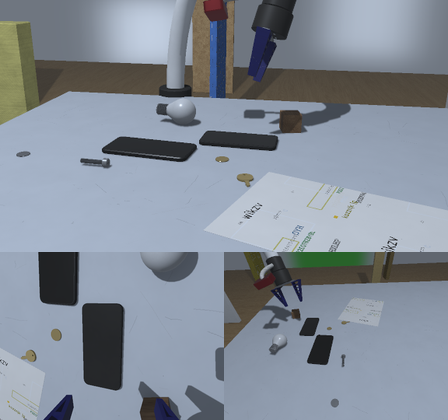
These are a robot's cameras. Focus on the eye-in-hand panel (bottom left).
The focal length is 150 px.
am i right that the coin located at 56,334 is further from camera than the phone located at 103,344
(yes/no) yes
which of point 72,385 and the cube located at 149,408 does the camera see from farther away point 72,385
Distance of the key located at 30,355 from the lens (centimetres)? 31.8
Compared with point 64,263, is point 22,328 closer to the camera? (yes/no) no
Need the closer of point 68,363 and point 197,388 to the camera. point 197,388
